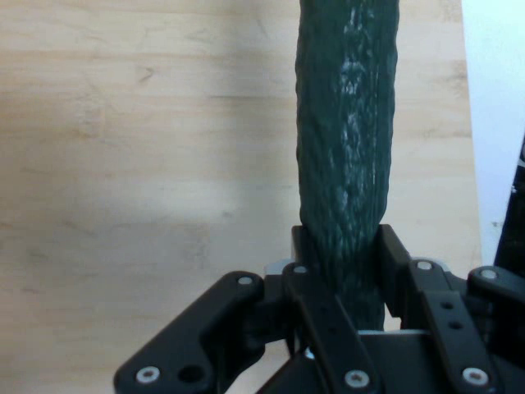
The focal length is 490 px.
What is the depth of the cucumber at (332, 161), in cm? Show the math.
Real size ≈ 3.3 cm
Edges: (297, 160), (389, 165)
Size in pixels = √((389 - 297)² + (165 - 160)²) = 92 px
Depth = focal length · real size / size in pixels = 490 · 3.3 / 92 = 17.6 cm
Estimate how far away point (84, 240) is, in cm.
26.1
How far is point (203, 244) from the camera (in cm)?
27.0
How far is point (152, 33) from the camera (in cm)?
28.2
